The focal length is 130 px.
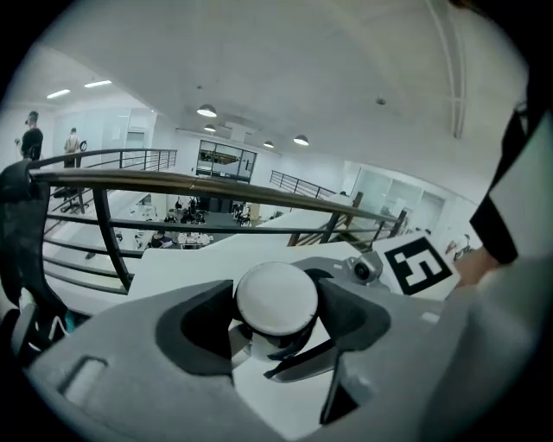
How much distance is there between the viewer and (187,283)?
317 millimetres

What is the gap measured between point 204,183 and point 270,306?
528mm

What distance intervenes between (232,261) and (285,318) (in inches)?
17.91

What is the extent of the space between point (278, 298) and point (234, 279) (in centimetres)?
38.8

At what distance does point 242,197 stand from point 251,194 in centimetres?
4.1

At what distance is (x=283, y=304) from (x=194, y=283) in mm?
383

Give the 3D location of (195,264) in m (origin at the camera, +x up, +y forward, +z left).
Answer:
(-0.155, 0.390, 0.274)

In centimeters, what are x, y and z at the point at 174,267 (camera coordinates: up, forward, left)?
(-15.5, 34.2, 32.8)

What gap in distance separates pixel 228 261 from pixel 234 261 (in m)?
0.024

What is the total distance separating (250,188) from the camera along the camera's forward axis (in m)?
0.577

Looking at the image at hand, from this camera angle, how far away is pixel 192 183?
0.445 metres

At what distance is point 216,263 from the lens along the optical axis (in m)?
0.432

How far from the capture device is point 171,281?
0.296 meters

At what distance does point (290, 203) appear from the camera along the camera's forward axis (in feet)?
2.302

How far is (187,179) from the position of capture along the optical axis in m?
0.435

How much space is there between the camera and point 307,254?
69.9 cm

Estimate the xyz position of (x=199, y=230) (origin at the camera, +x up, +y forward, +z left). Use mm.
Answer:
(-56, 562, 363)

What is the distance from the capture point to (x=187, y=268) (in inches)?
14.29

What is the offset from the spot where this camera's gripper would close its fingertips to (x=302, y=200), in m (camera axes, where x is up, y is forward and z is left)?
(0.160, 0.628, -0.144)
